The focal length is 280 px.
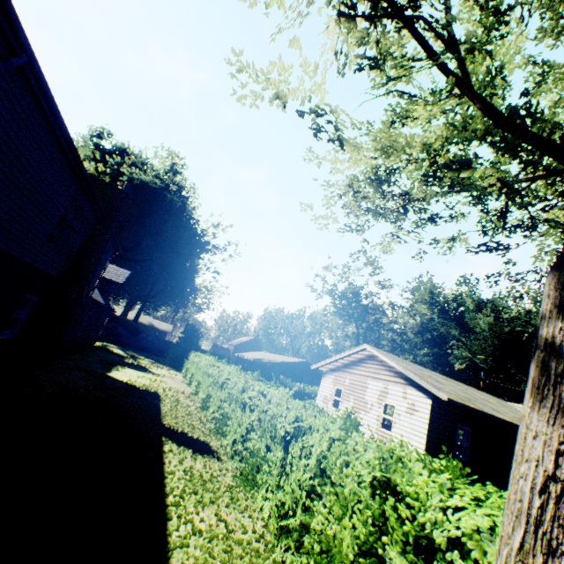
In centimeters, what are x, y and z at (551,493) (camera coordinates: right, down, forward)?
(211, 166, 221)

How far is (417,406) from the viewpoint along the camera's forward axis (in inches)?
576

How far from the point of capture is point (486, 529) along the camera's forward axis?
2.88m

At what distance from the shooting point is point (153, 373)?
21.0 m

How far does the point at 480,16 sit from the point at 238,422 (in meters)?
11.8

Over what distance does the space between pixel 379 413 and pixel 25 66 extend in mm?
19600

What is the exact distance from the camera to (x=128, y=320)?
1564 inches

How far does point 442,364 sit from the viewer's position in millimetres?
69000

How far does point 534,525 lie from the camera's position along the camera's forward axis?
2174 millimetres

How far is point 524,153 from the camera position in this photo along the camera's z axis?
6.87 m

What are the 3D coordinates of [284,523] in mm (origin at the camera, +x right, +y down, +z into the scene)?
(43, 4725, 5508)

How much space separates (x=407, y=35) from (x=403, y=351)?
249 ft

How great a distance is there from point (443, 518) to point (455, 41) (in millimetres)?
4879

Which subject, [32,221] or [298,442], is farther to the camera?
[32,221]

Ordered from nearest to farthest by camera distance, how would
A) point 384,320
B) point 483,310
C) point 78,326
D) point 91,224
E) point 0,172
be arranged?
point 0,172
point 91,224
point 78,326
point 384,320
point 483,310

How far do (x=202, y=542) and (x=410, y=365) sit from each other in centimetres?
1707

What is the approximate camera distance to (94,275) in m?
16.7

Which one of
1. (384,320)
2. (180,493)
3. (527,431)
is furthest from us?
(384,320)

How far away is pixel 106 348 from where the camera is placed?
81.0 ft

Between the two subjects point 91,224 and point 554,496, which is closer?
point 554,496

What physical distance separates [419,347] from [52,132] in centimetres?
8423

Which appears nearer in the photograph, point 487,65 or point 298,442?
point 487,65

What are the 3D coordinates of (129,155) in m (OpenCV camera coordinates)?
(-25.10, -20.88, 46.56)
